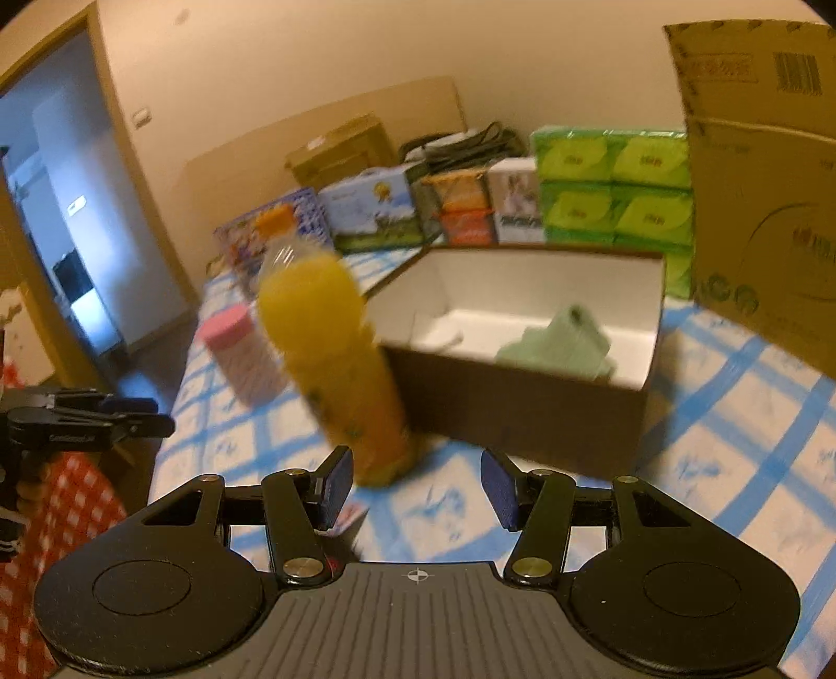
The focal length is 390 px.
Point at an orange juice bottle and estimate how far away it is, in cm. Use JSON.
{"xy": [312, 307], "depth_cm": 28.2}
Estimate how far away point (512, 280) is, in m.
0.522
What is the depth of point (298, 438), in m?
0.468
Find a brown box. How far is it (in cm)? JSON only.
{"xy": [358, 144], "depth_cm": 140.8}
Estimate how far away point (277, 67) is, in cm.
131.9
